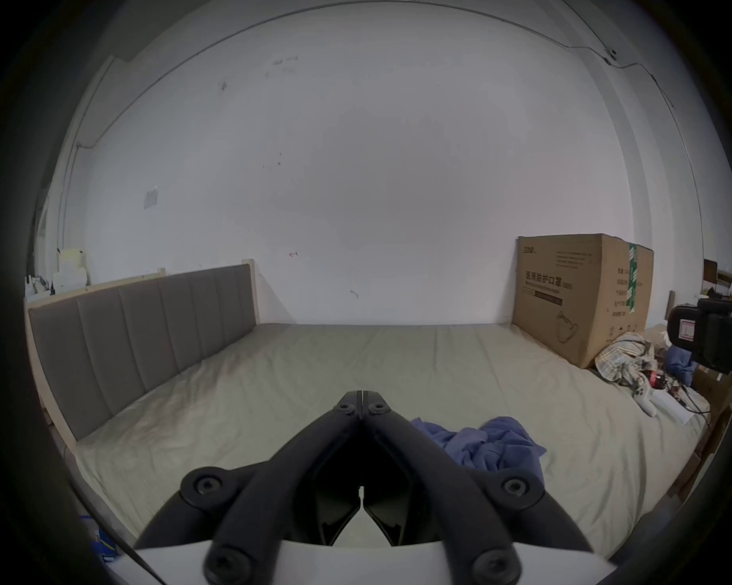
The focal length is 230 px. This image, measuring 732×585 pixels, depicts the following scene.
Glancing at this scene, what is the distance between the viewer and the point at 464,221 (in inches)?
42.35

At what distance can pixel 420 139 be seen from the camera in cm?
100.8

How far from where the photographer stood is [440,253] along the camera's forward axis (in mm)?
1119

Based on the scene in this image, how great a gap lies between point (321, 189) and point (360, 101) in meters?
0.597

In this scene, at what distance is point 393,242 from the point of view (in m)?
1.129

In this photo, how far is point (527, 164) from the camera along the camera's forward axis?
95.9 cm

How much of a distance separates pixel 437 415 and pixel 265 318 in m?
1.117

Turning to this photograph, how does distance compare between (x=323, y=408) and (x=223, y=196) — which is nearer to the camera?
(x=323, y=408)

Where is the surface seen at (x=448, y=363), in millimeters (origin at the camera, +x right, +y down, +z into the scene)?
(292, 248, 733)

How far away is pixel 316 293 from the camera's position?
1210mm

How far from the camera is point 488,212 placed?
1.052 meters

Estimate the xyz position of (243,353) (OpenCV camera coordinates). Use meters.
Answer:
(-0.504, 0.250, 0.809)

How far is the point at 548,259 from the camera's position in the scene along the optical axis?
804 millimetres

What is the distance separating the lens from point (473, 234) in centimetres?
108.4

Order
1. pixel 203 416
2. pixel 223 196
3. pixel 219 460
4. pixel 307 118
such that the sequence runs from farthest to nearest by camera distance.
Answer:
pixel 223 196
pixel 307 118
pixel 203 416
pixel 219 460

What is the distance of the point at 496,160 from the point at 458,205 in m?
0.386

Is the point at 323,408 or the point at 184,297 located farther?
the point at 184,297

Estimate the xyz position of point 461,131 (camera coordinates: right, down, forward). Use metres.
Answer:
(0.535, -0.899, 0.970)

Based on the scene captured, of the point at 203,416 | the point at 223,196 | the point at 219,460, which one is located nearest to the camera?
the point at 219,460

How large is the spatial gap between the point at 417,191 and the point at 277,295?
37.83 inches

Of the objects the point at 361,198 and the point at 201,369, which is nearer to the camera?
the point at 201,369

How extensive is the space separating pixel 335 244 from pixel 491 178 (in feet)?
3.089

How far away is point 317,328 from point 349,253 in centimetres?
43.1
